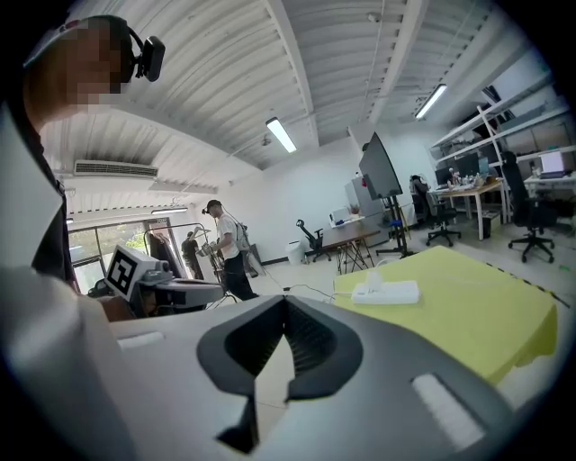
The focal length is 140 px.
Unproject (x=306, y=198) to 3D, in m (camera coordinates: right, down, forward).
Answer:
(0.497, -0.772, 3.454)

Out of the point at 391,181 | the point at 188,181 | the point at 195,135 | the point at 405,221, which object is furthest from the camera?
the point at 188,181

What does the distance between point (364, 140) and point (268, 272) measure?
407.8 cm

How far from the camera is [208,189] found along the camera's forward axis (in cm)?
387.1

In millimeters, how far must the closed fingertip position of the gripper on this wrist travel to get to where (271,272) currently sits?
3434

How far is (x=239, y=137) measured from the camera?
2224 millimetres

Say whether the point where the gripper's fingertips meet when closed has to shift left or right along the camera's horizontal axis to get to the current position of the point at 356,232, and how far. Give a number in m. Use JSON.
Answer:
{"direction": "right", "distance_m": 0.772}

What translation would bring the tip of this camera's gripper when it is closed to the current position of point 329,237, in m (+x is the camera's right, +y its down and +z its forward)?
(0.538, 0.060, 1.541)

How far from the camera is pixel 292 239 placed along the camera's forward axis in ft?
12.128

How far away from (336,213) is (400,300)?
7.216 ft

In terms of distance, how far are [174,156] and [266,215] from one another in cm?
261.8

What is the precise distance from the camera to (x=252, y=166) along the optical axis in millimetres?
3191

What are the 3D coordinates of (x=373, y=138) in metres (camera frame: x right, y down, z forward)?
(0.950, -0.999, 1.193)

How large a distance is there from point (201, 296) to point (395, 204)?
2190mm

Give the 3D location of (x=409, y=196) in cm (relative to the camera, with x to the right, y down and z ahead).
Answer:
(292.1, -75.7, 256.8)

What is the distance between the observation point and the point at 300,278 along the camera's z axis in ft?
8.207

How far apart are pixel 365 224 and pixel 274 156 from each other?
298.2cm

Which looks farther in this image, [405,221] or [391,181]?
[405,221]

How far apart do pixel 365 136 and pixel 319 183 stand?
5.521 feet

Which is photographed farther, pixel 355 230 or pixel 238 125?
pixel 238 125

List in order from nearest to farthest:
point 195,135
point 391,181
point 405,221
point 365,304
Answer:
1. point 365,304
2. point 391,181
3. point 195,135
4. point 405,221

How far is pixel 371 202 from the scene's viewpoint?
8.260 feet

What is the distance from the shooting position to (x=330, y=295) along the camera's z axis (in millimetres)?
1688

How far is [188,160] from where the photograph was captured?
86.96 inches

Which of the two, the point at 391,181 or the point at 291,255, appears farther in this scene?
the point at 291,255

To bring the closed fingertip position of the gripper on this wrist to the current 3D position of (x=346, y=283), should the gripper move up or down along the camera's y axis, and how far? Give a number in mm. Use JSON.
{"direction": "down", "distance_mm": 201}

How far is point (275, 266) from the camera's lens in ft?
11.977
